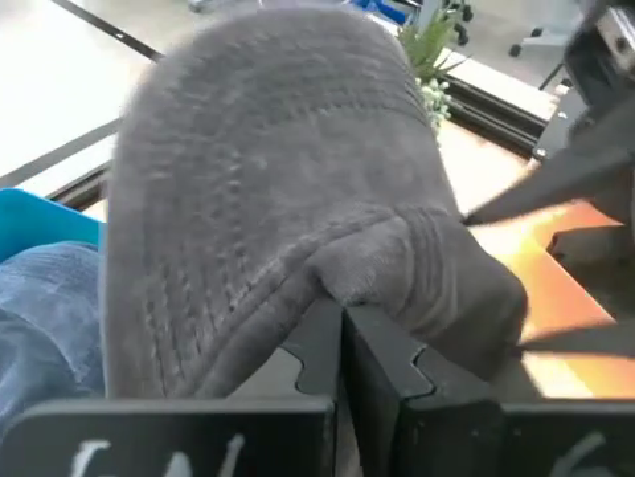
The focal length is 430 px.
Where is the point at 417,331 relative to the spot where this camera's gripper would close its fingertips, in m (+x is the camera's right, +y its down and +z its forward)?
(0.020, 0.004, 0.003)

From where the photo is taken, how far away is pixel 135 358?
11.4cm

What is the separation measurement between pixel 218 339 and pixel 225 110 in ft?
0.212

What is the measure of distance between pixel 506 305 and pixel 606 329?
3.7cm

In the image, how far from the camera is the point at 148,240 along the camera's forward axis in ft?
0.382

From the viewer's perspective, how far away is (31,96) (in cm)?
177.4

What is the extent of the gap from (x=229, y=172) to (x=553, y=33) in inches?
140.52

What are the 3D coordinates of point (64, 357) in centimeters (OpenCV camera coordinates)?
(-13.4, 6.3, 21.9)

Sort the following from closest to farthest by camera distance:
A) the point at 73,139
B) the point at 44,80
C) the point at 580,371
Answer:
the point at 580,371
the point at 73,139
the point at 44,80

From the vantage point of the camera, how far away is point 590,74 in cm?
18.2

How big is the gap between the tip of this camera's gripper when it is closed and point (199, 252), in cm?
4.2

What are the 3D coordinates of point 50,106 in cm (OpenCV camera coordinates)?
(-112.2, -55.4, 175.2)

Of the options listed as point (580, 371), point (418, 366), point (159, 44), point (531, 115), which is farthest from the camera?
point (159, 44)

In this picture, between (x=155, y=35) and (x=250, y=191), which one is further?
(x=155, y=35)

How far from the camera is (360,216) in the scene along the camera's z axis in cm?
11.6

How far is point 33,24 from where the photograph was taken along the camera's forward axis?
2.127 meters

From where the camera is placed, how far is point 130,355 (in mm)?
114

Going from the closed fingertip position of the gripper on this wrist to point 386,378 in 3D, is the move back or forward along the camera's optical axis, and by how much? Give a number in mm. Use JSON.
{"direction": "back", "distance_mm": 44}

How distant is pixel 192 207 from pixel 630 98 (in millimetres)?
139

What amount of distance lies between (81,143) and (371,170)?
1.818m

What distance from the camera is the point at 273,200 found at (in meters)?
0.120

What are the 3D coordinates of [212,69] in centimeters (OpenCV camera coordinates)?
(-3.1, -4.9, 12.4)

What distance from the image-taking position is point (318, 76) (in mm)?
129

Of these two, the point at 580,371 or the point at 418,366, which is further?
the point at 580,371

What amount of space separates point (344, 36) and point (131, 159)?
0.075 m

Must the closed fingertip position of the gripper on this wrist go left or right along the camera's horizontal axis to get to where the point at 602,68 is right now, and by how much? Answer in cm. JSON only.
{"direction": "right", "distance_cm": 11.0}

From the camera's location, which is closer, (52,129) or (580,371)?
(580,371)
